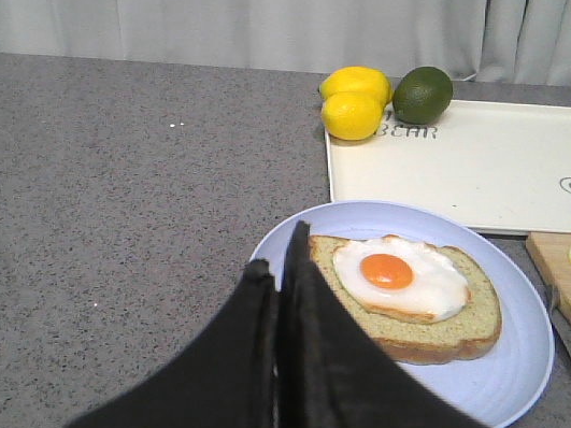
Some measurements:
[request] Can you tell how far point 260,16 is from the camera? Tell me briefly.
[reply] Relative to the camera, point 260,16 sits at a depth of 72.9 cm.
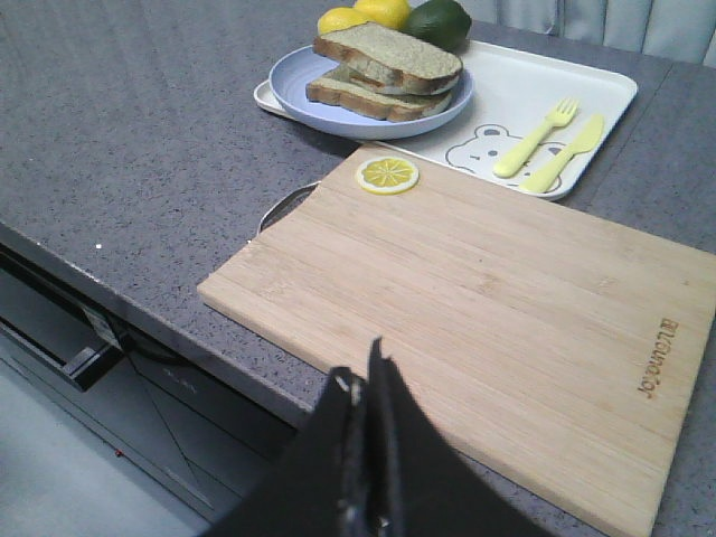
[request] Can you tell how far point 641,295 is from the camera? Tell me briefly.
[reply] Relative to the camera, point 641,295 sits at a depth of 39.4 cm.
